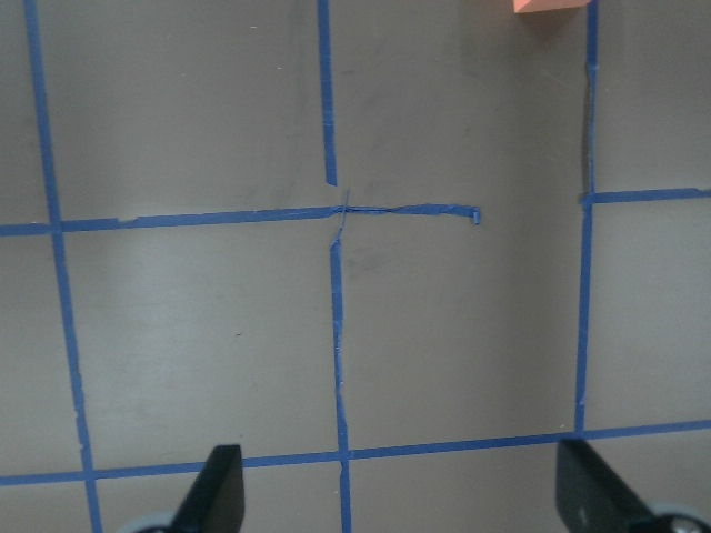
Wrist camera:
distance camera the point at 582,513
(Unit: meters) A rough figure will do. Approximately 0.13 m.
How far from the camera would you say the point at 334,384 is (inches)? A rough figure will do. It's 19 in away.
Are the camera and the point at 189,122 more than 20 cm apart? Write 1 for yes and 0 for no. 1
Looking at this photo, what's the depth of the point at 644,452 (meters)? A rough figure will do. Its depth is about 0.53 m.
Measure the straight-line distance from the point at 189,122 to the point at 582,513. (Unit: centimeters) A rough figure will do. Around 42 cm.
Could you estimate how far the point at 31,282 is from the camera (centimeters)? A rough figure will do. I'd estimate 46 cm.
